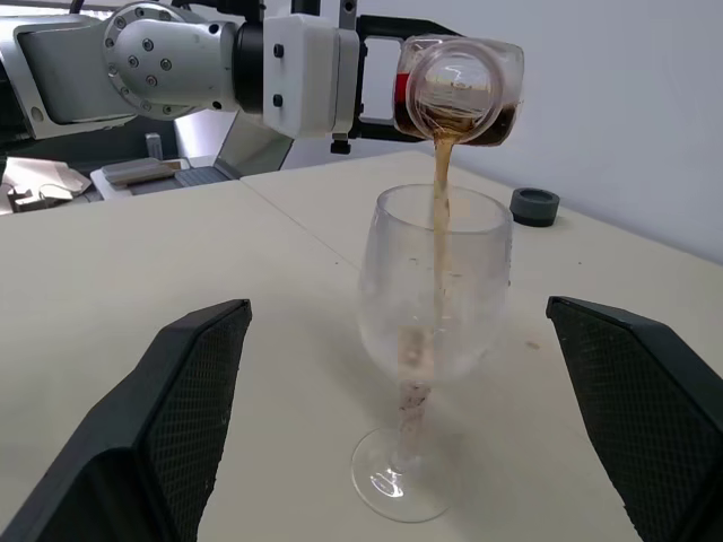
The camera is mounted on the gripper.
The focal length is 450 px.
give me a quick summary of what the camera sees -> A robot arm is tipping a clear bottle to pour a brown liquid into a stemmed glass on a pale table, with black gripper fingers at both sides of the view.
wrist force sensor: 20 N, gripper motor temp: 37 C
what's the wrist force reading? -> 20 N
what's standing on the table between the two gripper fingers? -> a stemmed wine glass
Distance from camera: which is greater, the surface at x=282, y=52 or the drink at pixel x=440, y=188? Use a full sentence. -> Given the surface at x=282, y=52 and the drink at pixel x=440, y=188, the farther one from the lens is the drink at pixel x=440, y=188.
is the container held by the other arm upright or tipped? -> tipped over, pouring
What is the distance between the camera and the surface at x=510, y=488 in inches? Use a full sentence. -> From the lens, the surface at x=510, y=488 is about 10.3 inches away.
